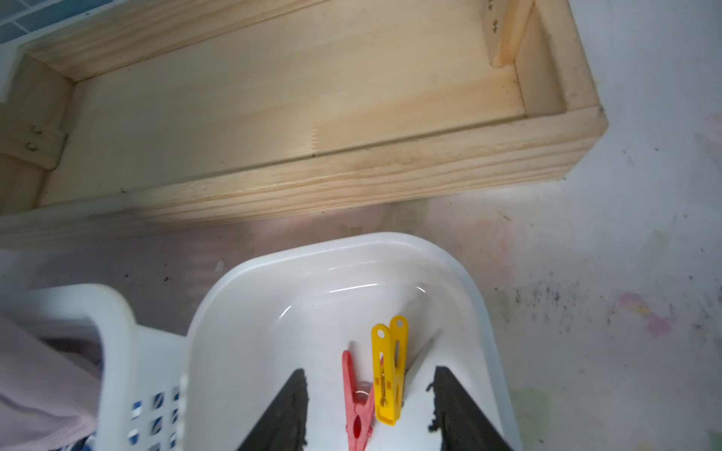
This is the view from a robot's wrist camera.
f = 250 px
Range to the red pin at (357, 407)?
0.159 meters
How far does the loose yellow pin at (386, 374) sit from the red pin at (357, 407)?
0.034 meters
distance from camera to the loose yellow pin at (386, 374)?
0.146 meters
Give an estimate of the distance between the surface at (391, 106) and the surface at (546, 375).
0.217 meters
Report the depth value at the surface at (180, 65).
0.319 meters
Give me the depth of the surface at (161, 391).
0.123 meters
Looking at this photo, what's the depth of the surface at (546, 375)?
0.155 meters
